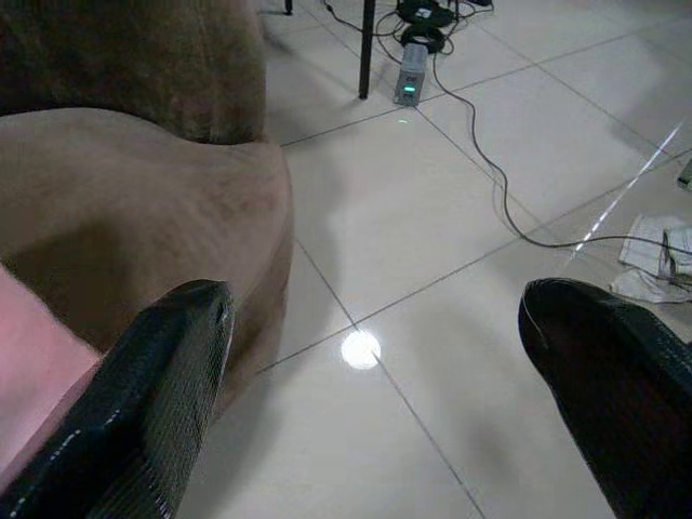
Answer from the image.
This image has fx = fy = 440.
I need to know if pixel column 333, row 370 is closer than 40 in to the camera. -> yes
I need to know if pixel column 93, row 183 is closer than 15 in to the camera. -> no
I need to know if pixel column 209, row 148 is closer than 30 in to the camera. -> yes
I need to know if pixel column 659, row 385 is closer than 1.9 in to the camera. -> no
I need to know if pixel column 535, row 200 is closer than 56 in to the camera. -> yes
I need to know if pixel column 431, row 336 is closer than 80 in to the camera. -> yes
